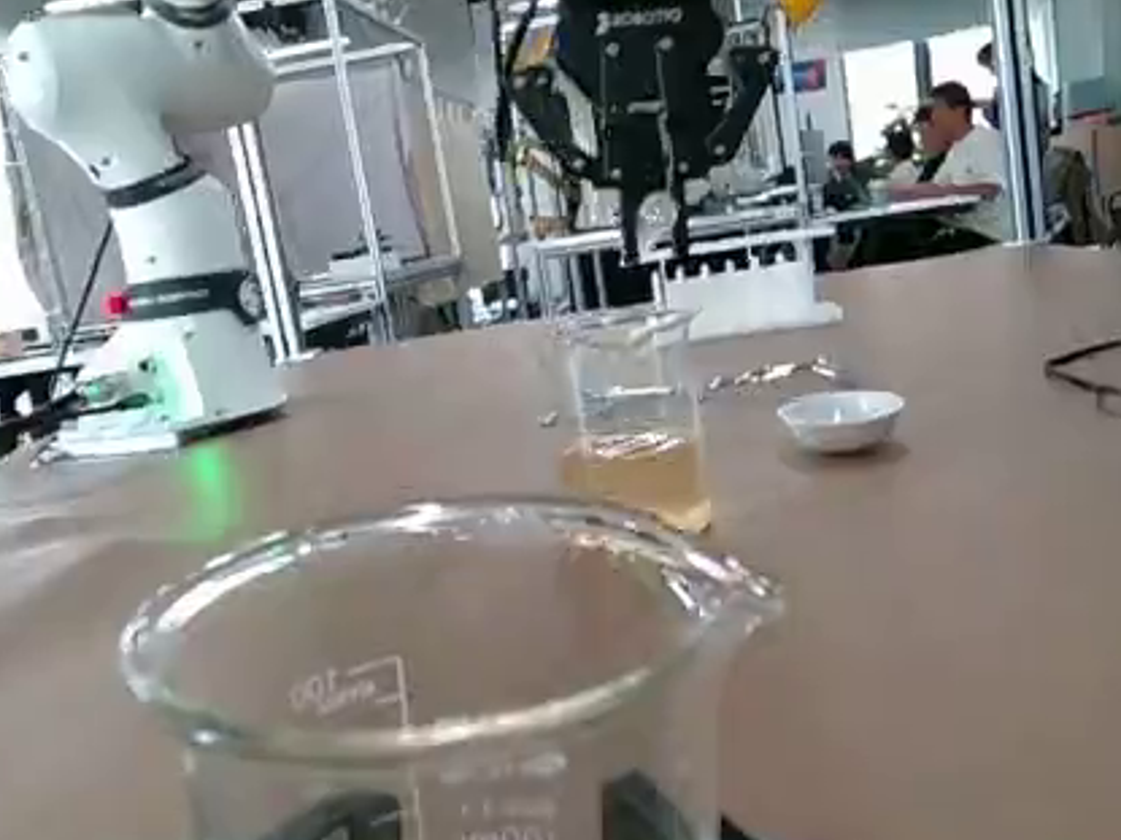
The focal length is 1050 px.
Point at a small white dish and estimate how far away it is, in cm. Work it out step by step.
Position in the image: (825, 420)
Edge pixels: (784, 422), (895, 422)
Span in pixels = 895 - 784 = 111 px
Physical span ≈ 5.8 cm
Distance = focal length × physical span / span in pixels = 1050 × 5.8 / 111 = 54.9 cm
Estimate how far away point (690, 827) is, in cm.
10.4
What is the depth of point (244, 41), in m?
0.976
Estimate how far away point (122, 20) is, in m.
0.902
